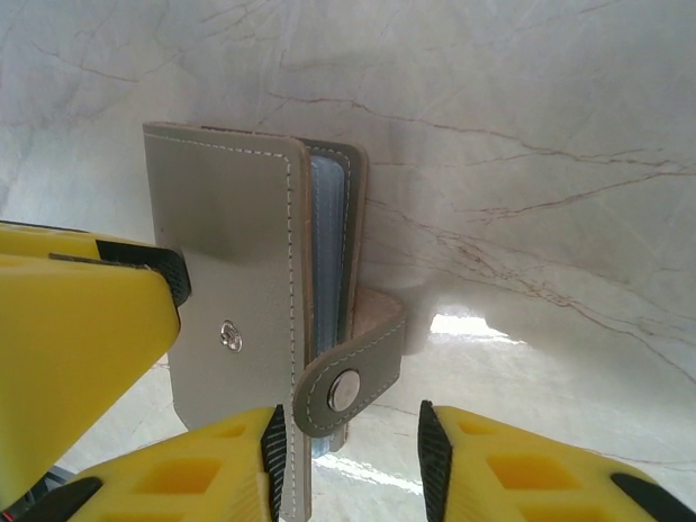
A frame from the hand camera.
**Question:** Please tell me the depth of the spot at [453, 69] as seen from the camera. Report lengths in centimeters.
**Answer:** 10.2

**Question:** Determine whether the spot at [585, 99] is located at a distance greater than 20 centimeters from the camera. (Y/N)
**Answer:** N

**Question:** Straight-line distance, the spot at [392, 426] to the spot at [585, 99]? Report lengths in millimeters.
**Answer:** 105

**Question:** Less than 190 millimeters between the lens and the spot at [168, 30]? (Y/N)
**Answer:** Y

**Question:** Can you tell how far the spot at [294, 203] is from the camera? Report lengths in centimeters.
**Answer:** 9.2

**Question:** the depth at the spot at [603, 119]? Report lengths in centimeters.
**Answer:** 9.1

